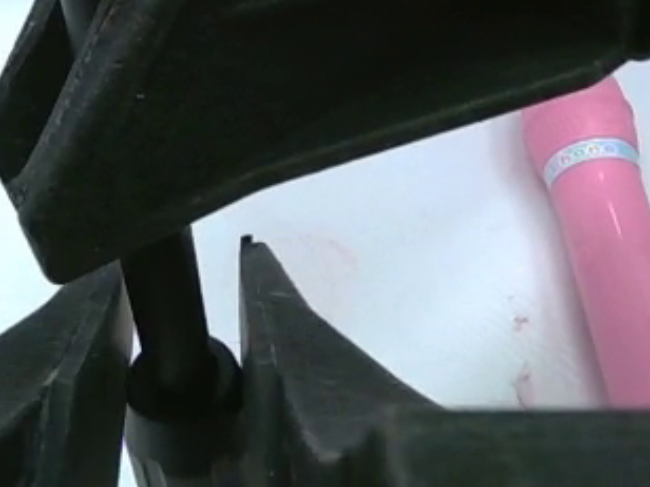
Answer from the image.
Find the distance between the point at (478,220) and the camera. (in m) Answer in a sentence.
Seen from the camera, the point at (478,220) lies at a depth of 0.366 meters.
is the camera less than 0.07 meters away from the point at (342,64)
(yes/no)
No.
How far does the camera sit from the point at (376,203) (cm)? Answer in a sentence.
In camera coordinates, the point at (376,203) has a depth of 36.8 centimeters.
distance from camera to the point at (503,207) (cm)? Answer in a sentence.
The estimated depth of the point at (503,207) from the camera is 37.1 centimeters.
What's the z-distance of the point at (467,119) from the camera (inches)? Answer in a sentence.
In camera coordinates, the point at (467,119) has a depth of 4.1 inches.
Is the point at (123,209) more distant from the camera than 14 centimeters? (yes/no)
No.
